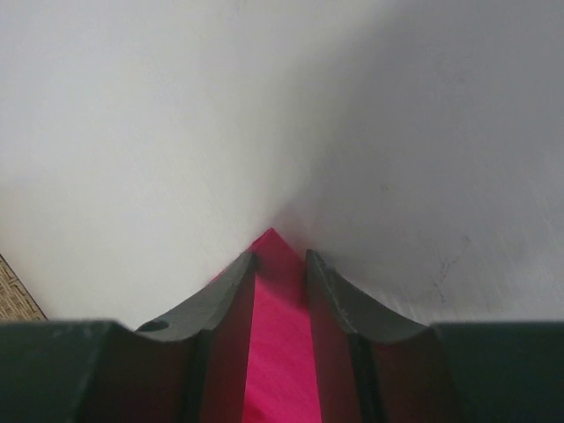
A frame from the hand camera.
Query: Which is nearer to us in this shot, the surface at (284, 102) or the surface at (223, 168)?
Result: the surface at (284, 102)
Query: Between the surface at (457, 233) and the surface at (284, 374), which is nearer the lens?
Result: the surface at (457, 233)
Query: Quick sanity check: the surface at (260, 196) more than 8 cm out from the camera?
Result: yes
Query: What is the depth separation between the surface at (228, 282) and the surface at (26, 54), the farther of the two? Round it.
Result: 12 cm
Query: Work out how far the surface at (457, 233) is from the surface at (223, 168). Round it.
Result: 10 cm
